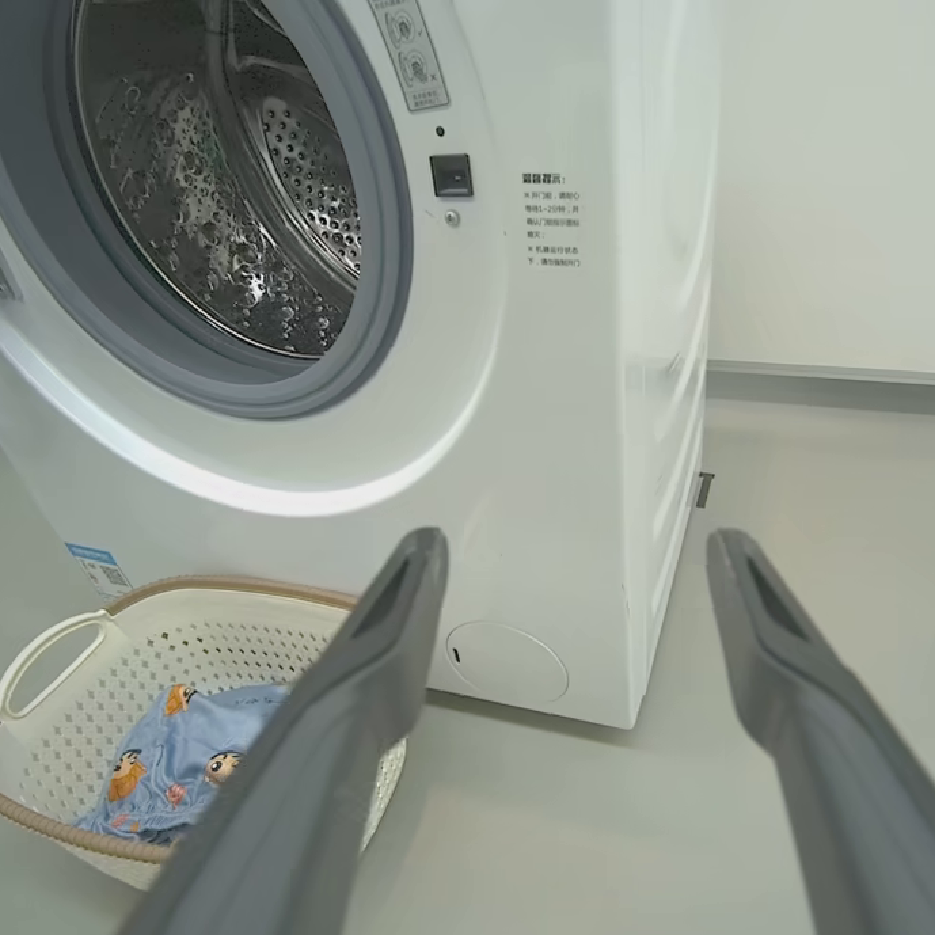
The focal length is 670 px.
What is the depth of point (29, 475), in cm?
60.1
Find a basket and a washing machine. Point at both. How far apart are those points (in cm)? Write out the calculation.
Basket: at (216, 633), depth ≈ 60.2 cm
Washing machine: at (288, 239), depth ≈ 63.1 cm
Gap in the image plane ≈ 36.8 cm
Depth gap = 63.1 - 60.2 = 2.9 cm
Straight-line distance = √(gap in the image plane² + depth gap²) = √(36.8² + 2.9²) = 36.9 cm
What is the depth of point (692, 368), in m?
0.67
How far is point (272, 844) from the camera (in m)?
0.06
